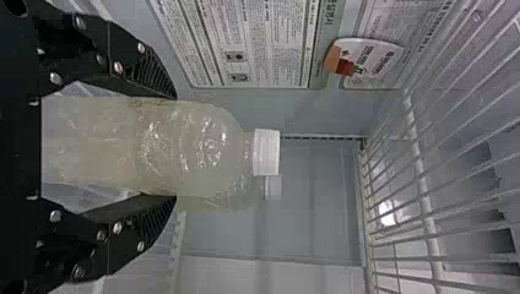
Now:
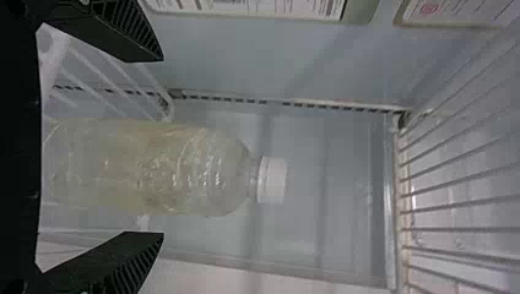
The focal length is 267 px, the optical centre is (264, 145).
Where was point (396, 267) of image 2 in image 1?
[365, 250]
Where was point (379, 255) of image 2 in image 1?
[355, 244]
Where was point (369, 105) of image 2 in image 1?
[339, 135]
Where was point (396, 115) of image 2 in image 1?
[358, 141]
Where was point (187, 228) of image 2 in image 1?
[211, 233]
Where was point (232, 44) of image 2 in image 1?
[241, 103]
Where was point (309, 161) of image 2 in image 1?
[299, 178]
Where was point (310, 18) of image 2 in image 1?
[289, 88]
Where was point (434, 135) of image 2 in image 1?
[378, 153]
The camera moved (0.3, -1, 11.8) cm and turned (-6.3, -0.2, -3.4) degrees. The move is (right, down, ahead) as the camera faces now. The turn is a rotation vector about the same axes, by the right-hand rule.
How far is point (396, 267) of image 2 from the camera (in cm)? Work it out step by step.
Same point in image 1: (365, 250)
Lens distortion: small
With the camera's turn undone = (365, 250) rotated by (6.3, 0.2, 3.4) degrees = (357, 223)
Shift in y = 223 - 267 = -44 px
Pixels from centre = 223 - 145 = 78 px
Depth = (focal length * move down - pixels from centre * move ahead) / shift = (267 * (-1) - 78 * 11.8) / (-44) = (-267 - 920.4) / (-44) = -1187.4 / (-44) = 27.0 cm
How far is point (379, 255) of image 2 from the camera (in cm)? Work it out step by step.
Same point in image 1: (355, 244)
Lens distortion: small
With the camera's turn undone = (355, 244) rotated by (6.3, 0.2, 3.4) degrees = (348, 217)
Shift in y = 217 - 255 = -38 px
Pixels from centre = 217 - 145 = 72 px
Depth = (focal length * move down - pixels from centre * move ahead) / shift = (267 * (-1) - 72 * 11.8) / (-38) = (-267 - 849.6) / (-38) = -1116.6 / (-38) = 29.4 cm
